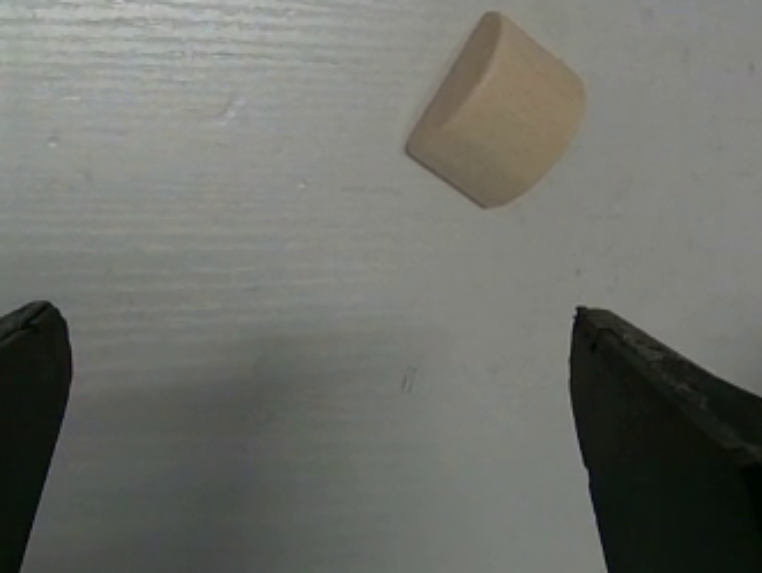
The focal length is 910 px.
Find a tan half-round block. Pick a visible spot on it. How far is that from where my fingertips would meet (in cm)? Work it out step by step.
Where the fingertips would meet: at (314, 328), depth ~ 14.9 cm
Tan half-round block: at (499, 123), depth ~ 22.2 cm
Forward = object depth - fingertip depth = 22.2 - 14.9 = 7.3 cm
Right of the fingertips ~ 4.3 cm
Down from the fingertips ~ -4.2 cm
Straight-line distance = sqrt(forward**2 + right**2 + down**2) = sqrt(7.3**2 + 4.3**2 + (-4.2)**2) = 9.5 cm
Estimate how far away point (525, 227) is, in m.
0.25
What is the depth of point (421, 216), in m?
0.24
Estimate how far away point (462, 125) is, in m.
0.22
